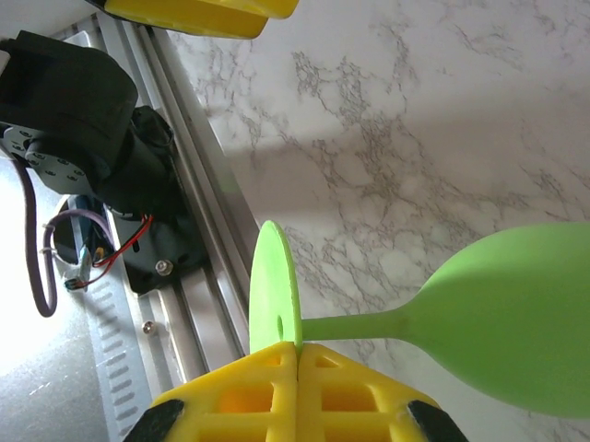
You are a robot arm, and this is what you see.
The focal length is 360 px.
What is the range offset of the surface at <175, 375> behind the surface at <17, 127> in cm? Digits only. 7.1
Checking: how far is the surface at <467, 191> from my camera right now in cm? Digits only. 28.4
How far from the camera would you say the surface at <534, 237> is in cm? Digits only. 13.3
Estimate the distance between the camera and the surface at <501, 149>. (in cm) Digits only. 29.1
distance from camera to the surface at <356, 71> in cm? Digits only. 35.5
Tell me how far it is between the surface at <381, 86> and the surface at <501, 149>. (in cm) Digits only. 12.1
